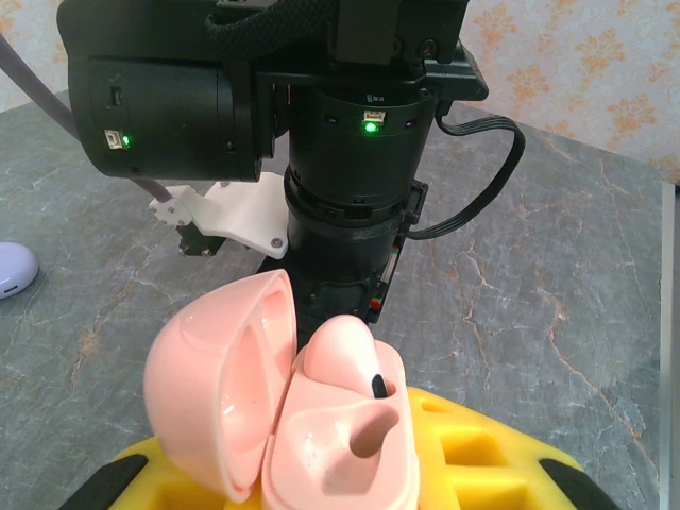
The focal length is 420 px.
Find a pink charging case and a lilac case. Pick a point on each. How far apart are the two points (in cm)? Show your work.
Pink charging case: pixel (237, 411), depth ≈ 6.3 cm
Lilac case: pixel (19, 266), depth ≈ 30.5 cm
Difference in the image plane ≈ 21.8 cm
Depth difference = 30.5 − 6.3 = 24.2 cm
Distance = √(difference in the image plane² + depth difference²) = √(21.8² + 24.2²) = 32.6 cm
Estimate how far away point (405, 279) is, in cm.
35.5
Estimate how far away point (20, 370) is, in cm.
26.8
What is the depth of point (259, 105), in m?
0.14
